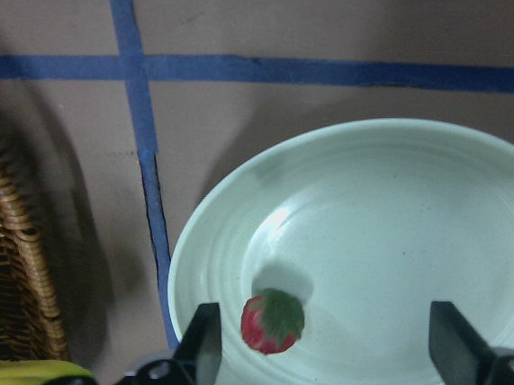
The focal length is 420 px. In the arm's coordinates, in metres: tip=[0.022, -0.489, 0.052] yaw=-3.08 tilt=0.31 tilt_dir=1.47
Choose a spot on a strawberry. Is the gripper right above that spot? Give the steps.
Strawberry: pixel (273, 315)
Where the gripper would land: (326, 246)
Gap right in the image ≈ -0.026 m
Gap up in the image ≈ -0.034 m
Image right, in the arm's axes = (cos(yaw), sin(yaw)) = (cos(-3.08), sin(-3.08)) = (-0.998, -0.062)
Image up, in the arm's axes = (-sin(yaw), cos(yaw)) = (0.062, -0.998)
Move = gap right · image right + gap up · image up = -0.026 · (-0.998, -0.062) + (-0.034) · (0.062, -0.998) = (0.024, 0.036) m
New position = tip + move = (0.022, -0.489) + (0.024, 0.036) = (0.046, -0.453) m
Distance to move = √(0.024² + 0.036²) = 0.043 m
Lined up (within 0.02 m)? 0.043 ≥ 0.02, so no
